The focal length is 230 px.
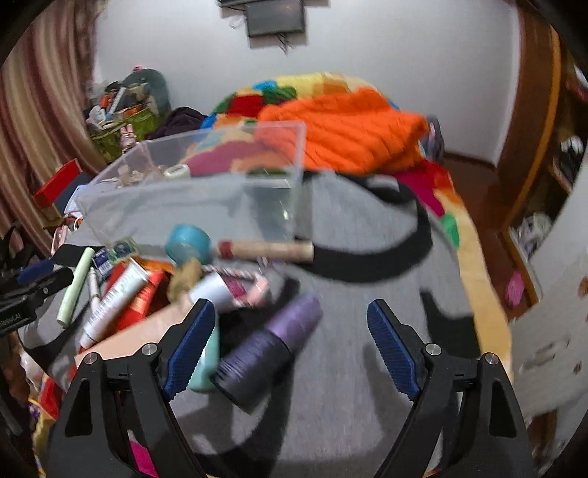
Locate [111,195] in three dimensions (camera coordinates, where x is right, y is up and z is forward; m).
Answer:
(-0.172, 0.047, 0.166)

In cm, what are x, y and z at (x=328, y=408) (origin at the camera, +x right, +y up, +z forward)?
(2.3, -9.7, 10.7)

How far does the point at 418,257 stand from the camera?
187 mm

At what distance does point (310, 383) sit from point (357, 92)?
0.71m

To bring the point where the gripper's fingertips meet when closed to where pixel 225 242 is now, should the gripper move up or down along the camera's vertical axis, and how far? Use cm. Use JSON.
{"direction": "up", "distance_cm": 3.8}

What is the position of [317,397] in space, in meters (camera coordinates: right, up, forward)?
(0.017, -0.092, 0.113)

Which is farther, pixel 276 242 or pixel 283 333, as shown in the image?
pixel 276 242

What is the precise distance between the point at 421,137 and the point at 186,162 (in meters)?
0.53

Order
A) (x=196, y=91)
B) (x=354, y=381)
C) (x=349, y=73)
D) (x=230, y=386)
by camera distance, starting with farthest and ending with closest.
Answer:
(x=196, y=91) > (x=349, y=73) > (x=354, y=381) > (x=230, y=386)

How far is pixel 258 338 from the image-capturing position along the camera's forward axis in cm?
12.0

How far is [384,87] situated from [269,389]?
1.89 metres

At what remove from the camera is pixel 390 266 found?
18.4 cm

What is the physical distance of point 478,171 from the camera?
1.52 metres

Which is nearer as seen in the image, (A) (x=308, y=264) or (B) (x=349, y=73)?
(A) (x=308, y=264)

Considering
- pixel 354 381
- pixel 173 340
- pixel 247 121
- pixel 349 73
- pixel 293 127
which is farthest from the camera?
pixel 349 73

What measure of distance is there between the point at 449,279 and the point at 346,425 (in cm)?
15.1

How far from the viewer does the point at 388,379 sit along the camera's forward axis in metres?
0.12

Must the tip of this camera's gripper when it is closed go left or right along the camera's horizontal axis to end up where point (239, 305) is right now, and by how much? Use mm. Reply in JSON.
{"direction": "left", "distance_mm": 36}

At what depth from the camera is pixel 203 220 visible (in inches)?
7.24

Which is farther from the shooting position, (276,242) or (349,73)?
(349,73)

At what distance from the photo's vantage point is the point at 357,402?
108 millimetres

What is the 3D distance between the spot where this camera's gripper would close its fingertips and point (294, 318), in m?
0.01

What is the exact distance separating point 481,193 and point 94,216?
2130 mm

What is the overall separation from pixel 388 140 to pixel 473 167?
2.00 m

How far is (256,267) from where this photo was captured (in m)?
0.19

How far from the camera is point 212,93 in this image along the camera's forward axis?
4.750 feet

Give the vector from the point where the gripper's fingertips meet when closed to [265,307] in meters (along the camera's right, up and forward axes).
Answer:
(-0.018, -0.010, 0.032)
